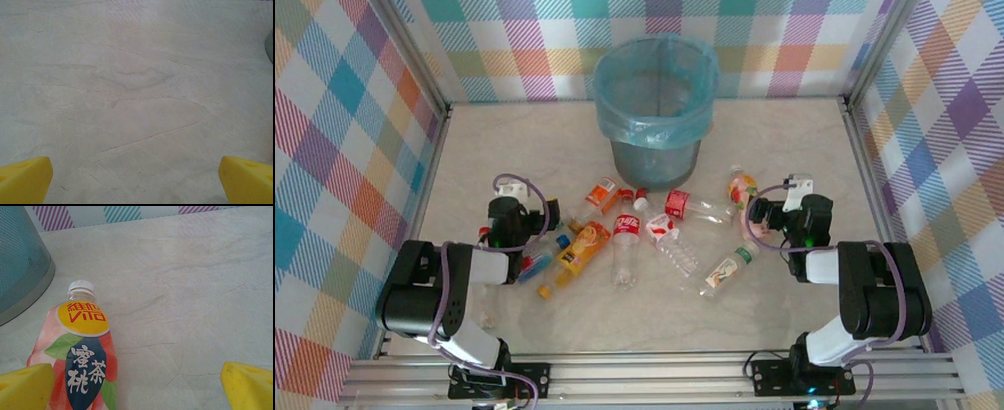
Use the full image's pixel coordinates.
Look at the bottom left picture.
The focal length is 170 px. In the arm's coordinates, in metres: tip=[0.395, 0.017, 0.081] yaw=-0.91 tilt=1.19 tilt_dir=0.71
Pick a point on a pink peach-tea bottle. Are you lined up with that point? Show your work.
Pink peach-tea bottle: at (81, 350)
Spot straight below the gripper: (147, 401)
Offset right in the picture ≈ -0.040 m
Offset up in the picture ≈ 0.020 m
Picture right, in the arm's axes = (cos(yaw), sin(yaw)) = (cos(-0.91), sin(-0.91)) = (0.614, -0.790)
Picture up, in the arm's axes = (-sin(yaw), cos(yaw)) = (0.790, 0.614)
Move = offset right × picture right + offset up × picture up = -0.040 × (0.614, -0.790) + 0.020 × (0.790, 0.614) = (-0.009, 0.044) m
New position = tip + move = (0.395, 0.017) + (-0.009, 0.044) = (0.386, 0.061) m
Distance to move = √((-0.009)² + 0.044²) = 0.045 m
Lined up (within 0.02 m)? 0.045 ≥ 0.02, so no
